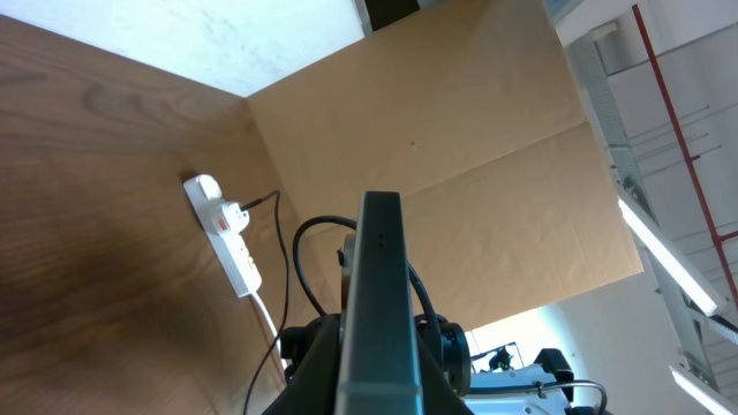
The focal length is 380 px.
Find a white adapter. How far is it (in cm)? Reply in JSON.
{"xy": [224, 220], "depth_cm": 57.3}
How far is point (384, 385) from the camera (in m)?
0.06
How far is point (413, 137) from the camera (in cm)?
94.4
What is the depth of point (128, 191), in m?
0.47
